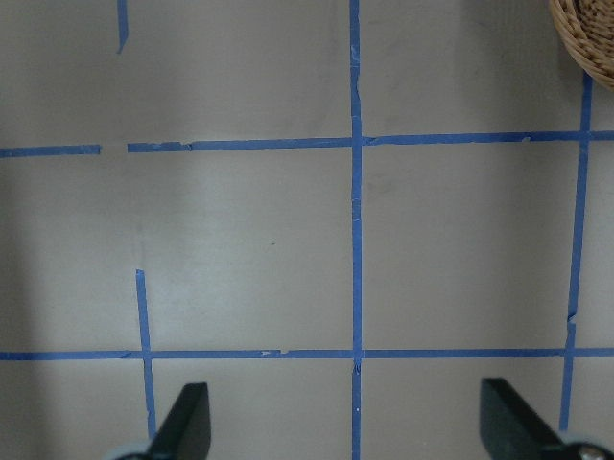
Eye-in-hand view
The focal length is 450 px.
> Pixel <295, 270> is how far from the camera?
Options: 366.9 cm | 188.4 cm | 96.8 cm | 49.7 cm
49.7 cm
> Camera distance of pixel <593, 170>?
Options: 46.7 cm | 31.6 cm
46.7 cm
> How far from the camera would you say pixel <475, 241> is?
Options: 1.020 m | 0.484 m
0.484 m
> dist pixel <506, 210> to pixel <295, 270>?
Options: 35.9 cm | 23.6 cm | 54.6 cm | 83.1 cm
23.6 cm
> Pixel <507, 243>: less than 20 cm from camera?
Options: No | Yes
No
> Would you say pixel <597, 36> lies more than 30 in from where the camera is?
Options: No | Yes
No
